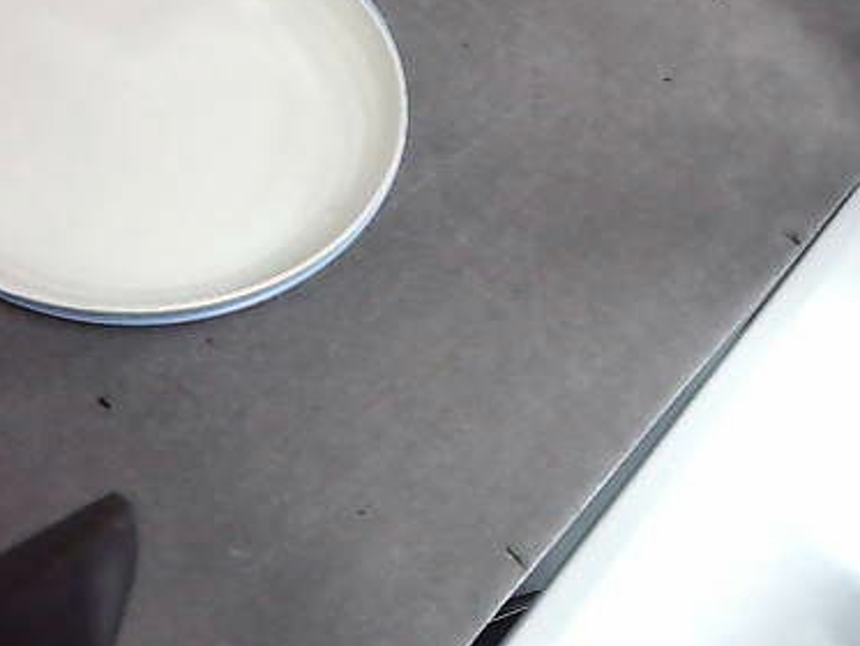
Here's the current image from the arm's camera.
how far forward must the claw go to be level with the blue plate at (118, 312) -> 24.5 cm
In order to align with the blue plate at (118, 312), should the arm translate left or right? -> left
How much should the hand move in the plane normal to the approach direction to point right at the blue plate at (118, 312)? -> left 14.9 cm, down 7.8 cm
